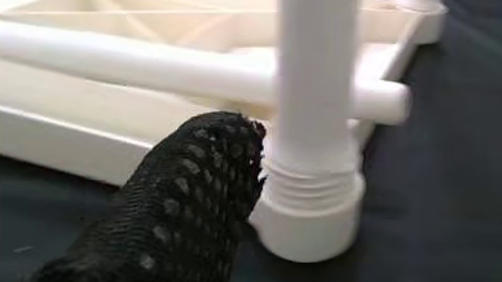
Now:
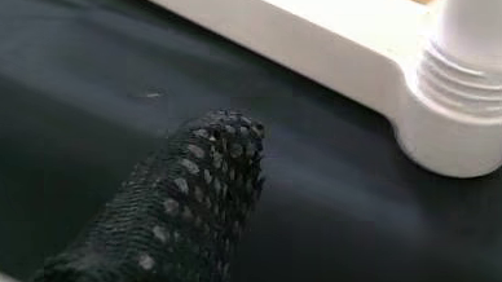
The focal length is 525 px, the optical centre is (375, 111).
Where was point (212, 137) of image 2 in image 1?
on the gripper
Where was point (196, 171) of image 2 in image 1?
on the gripper
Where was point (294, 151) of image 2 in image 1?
out of view
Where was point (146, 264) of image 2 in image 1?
on the gripper
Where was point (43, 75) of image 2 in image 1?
out of view
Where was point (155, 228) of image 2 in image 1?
on the gripper
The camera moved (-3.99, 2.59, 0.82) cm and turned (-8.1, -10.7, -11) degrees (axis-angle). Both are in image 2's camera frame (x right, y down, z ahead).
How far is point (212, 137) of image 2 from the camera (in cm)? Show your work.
In image 1: it moves with the camera, so can't triangulate
Depth by eye ≈ 8.1 cm
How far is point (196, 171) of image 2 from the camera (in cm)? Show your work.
In image 1: it moves with the camera, so can't triangulate
Depth by eye ≈ 7.2 cm
